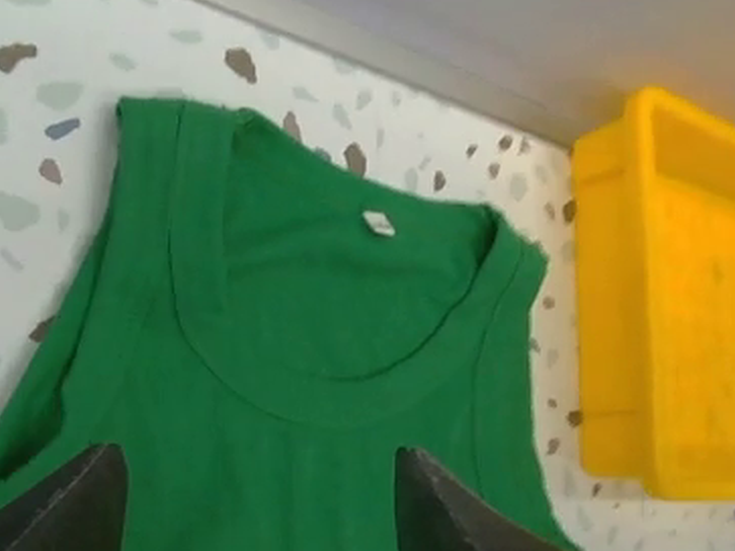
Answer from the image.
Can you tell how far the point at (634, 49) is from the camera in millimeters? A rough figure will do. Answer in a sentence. Relative to the camera, the point at (634, 49) sits at a depth of 486 millimeters.
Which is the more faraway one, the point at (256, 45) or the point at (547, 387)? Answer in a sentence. Given the point at (256, 45) and the point at (547, 387), the farther one from the lens is the point at (547, 387).
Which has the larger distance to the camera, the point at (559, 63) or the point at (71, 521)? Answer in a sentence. Of the two, the point at (559, 63) and the point at (71, 521), the farther is the point at (559, 63).
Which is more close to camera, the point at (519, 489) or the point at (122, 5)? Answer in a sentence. Comparing the point at (519, 489) with the point at (122, 5), the nearer to the camera is the point at (122, 5).
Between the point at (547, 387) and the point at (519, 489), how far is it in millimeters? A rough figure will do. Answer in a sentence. The segment joining the point at (519, 489) and the point at (547, 387) has a length of 69 millimeters.
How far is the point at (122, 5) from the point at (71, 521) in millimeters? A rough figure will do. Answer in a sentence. The point at (122, 5) and the point at (71, 521) sit about 299 millimeters from each other.
